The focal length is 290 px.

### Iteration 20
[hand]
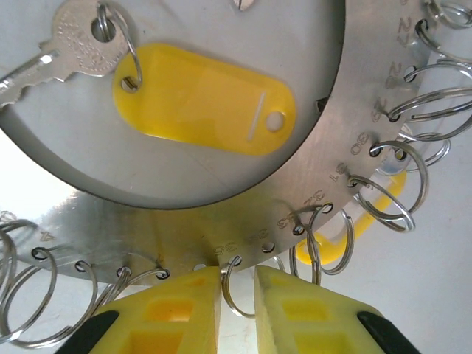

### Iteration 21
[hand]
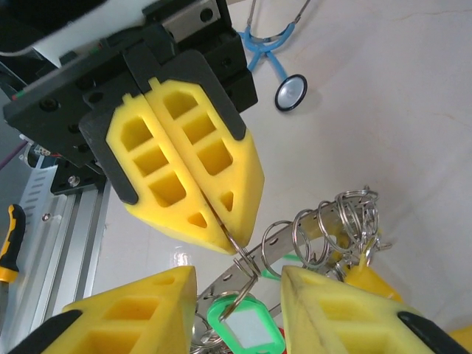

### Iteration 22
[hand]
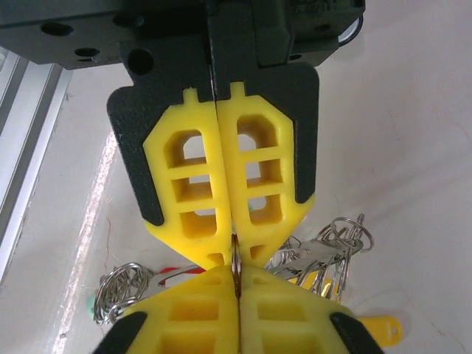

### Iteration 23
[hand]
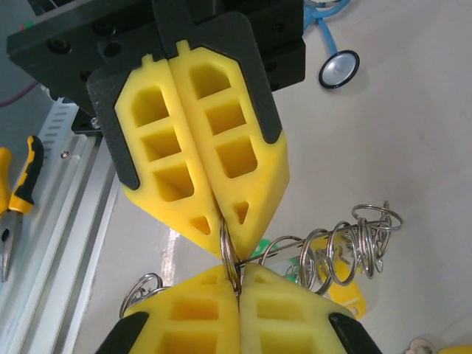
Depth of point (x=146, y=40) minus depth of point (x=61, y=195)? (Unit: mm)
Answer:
-210
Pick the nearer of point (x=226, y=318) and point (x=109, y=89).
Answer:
point (x=226, y=318)
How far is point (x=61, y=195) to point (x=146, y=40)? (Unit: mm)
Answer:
267
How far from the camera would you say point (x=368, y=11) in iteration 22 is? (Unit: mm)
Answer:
298
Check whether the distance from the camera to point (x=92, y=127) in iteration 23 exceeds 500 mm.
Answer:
nope
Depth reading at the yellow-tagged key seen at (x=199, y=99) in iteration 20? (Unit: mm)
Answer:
74
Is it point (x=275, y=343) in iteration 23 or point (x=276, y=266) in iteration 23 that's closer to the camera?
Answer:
point (x=275, y=343) in iteration 23
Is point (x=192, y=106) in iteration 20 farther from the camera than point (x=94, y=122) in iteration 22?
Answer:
nope
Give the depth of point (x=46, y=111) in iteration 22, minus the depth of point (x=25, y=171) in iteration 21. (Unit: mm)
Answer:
-146
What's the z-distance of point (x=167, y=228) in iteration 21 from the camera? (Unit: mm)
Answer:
97
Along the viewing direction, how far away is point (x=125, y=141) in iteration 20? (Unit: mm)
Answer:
77
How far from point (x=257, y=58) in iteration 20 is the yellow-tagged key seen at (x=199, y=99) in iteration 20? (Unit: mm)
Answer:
19
